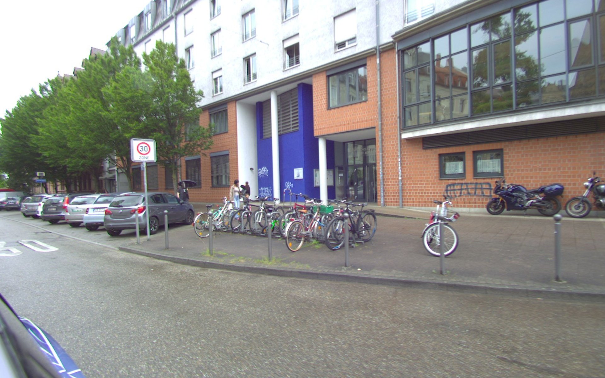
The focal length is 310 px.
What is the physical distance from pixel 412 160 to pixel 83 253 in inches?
473

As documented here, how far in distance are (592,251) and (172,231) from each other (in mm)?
10476

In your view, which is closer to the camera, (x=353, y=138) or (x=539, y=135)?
(x=539, y=135)

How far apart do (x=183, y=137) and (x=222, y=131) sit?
405 centimetres

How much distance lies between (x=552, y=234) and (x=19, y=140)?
46.3 meters

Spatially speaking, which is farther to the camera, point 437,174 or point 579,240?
point 437,174

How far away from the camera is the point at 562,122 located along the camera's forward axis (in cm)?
1027

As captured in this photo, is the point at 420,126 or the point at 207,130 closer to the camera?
the point at 420,126

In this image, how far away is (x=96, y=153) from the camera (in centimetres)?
2496

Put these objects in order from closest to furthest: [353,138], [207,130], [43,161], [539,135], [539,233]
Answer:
[539,233], [539,135], [353,138], [207,130], [43,161]

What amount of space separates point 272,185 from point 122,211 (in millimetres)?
10852

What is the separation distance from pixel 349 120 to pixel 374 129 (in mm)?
1287

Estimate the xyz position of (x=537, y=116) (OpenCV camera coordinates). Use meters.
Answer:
(7.67, -2.22, 10.07)

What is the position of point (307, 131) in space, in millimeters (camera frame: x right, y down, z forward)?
(566, -3170, 18208)

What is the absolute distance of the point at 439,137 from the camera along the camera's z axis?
12790 millimetres

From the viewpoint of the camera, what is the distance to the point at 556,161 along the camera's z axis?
34.1ft

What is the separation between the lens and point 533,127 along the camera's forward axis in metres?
10.7

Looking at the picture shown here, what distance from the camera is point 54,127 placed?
25632 millimetres

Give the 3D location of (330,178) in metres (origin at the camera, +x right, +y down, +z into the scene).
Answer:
(1.96, -0.56, 19.22)

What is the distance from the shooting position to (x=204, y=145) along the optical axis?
23858mm

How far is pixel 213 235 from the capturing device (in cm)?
933

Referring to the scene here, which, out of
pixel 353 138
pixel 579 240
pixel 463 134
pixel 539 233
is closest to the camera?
pixel 579 240

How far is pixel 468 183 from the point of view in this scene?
12.1 meters
